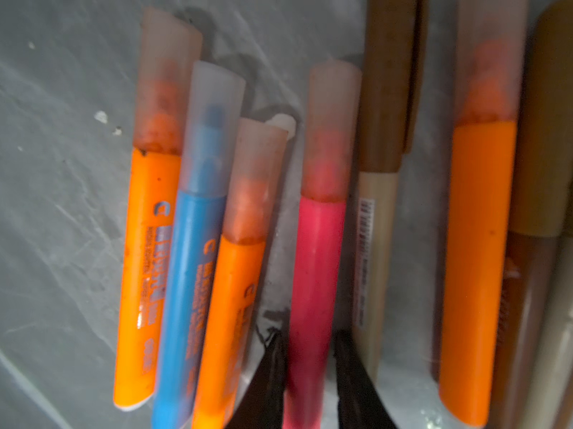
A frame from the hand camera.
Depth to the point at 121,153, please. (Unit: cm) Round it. around 9 cm
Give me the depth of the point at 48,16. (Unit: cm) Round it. around 8 cm
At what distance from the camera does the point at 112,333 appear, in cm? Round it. around 11 cm
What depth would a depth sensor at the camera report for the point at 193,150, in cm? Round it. around 7 cm
